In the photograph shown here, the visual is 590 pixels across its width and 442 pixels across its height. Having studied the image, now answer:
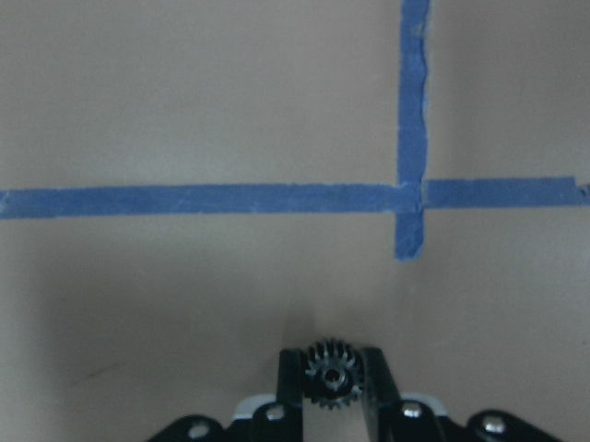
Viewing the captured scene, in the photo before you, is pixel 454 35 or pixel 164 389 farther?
pixel 164 389

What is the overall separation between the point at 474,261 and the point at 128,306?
122mm

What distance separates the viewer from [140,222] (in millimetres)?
147

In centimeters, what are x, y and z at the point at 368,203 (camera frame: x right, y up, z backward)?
(2.4, 0.6, -14.5)

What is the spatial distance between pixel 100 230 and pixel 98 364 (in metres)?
0.050

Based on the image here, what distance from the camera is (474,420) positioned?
0.348ft

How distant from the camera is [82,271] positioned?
0.150 m

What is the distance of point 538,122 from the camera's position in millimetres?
140

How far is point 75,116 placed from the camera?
5.55 inches

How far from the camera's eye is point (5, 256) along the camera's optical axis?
5.87 inches

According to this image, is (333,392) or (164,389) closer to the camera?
(333,392)

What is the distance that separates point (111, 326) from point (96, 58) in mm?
92

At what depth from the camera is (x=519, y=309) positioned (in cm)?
15.0

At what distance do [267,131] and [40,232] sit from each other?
0.283 ft

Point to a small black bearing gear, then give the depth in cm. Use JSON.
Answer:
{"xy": [331, 376], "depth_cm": 14.2}

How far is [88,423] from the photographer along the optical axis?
160 millimetres

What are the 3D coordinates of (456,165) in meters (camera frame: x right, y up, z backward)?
(0.053, 0.019, -0.142)
